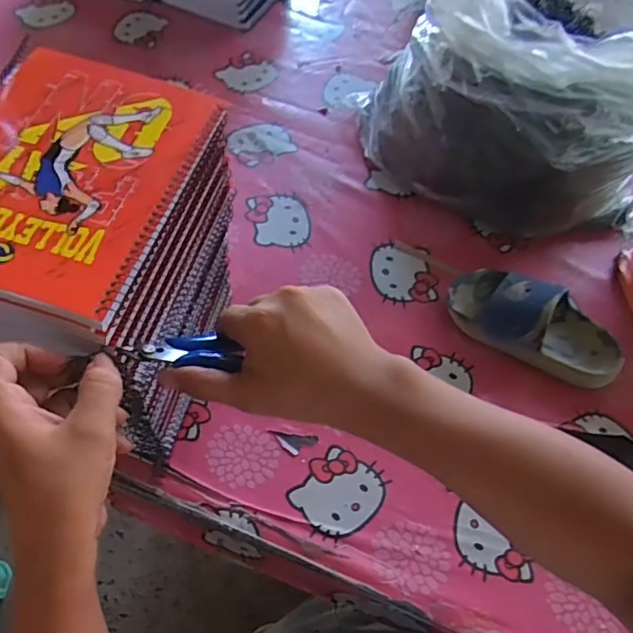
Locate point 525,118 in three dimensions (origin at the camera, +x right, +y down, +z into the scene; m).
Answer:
(0.204, -0.189, 0.608)

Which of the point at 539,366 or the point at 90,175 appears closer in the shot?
the point at 90,175

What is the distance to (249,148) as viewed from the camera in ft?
2.381

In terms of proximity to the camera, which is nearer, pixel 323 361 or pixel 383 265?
pixel 323 361

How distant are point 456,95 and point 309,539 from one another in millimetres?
473

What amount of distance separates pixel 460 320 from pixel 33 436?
17.76 inches

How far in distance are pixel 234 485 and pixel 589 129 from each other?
1.623 feet

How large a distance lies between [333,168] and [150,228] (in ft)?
1.411

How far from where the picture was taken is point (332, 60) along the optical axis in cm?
85.0

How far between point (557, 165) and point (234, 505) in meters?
0.473

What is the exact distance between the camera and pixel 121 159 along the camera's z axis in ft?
1.163

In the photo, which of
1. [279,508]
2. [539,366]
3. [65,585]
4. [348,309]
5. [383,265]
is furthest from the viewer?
[383,265]

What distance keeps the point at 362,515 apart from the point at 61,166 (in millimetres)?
358

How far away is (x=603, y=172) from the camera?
2.121ft

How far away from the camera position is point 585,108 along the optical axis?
59.4 cm

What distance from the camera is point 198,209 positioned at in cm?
39.3

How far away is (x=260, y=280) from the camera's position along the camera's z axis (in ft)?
1.982

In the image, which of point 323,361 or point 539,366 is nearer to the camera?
point 323,361

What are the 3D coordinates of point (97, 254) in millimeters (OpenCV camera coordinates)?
(-127, -34, 308)

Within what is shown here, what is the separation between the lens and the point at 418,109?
659 millimetres

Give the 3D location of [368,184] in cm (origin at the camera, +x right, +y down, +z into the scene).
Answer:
(5.9, -15.6, 71.5)

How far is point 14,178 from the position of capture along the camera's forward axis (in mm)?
332

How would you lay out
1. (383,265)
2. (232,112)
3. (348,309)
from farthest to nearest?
(232,112) > (383,265) > (348,309)
